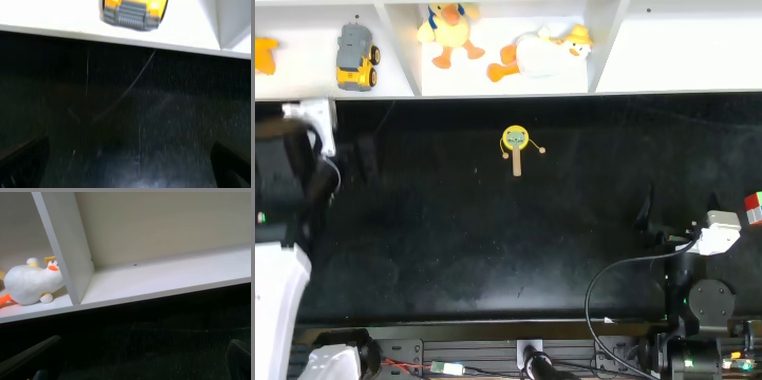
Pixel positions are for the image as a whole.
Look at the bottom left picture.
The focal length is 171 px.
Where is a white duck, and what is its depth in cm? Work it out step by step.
Position in the image: (32, 283)
Edges: (17, 265), (23, 304)
Size in the image = √((23 − 17)² + (304 − 265)²) = 39 px
Actual size ≈ 7.1 cm
Distance = focal length × actual size ÷ size in the image = 171 × 7.1 ÷ 39 = 31.1 cm
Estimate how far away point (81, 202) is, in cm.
37.7
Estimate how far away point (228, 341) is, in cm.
28.7
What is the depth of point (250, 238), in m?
0.469
